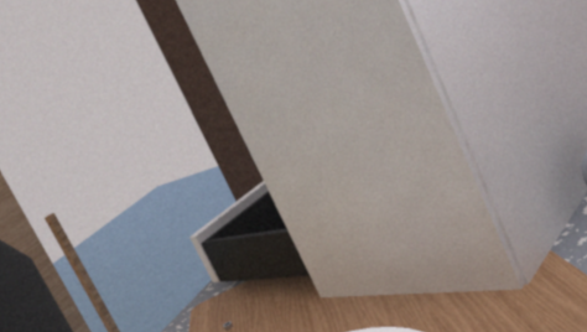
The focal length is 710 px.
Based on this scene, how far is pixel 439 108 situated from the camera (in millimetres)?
565

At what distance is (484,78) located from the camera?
0.607 m

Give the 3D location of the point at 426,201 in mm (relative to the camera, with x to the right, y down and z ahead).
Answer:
(114, 30, 615)

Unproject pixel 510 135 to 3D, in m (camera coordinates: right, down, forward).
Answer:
(0.189, -0.026, 0.622)

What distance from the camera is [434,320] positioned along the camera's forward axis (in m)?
0.614

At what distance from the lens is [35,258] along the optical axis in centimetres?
260.7

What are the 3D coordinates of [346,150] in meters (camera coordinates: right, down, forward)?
(0.047, -0.014, 0.643)

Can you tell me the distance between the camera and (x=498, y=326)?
563mm

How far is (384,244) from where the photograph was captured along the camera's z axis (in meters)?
0.668

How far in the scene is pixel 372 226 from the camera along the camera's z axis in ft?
2.187

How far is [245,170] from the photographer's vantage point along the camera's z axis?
2079mm

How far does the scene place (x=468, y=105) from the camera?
1.906 ft
